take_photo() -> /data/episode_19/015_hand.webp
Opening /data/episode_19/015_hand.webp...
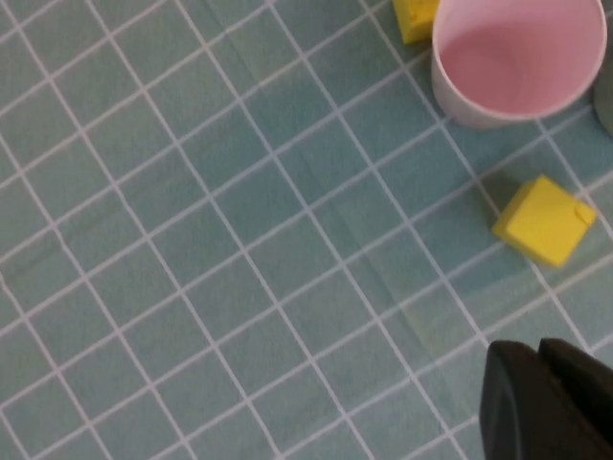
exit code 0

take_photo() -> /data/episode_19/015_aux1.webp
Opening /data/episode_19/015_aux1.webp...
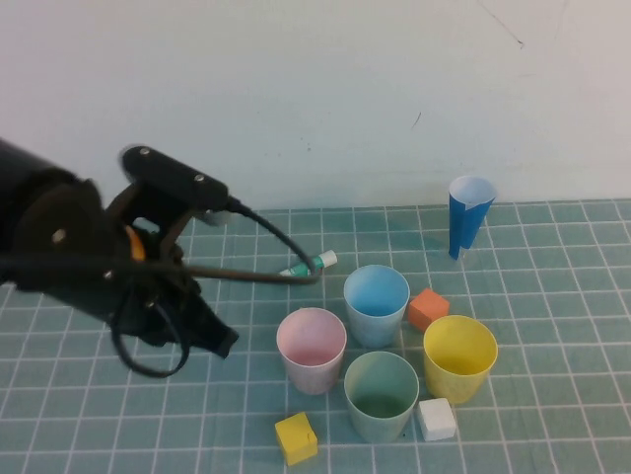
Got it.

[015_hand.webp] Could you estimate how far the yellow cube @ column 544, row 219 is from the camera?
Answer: As far as I can tell, the yellow cube @ column 544, row 219 is 319 millimeters from the camera.
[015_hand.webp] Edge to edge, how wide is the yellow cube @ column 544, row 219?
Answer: The true width of the yellow cube @ column 544, row 219 is 44 millimeters.
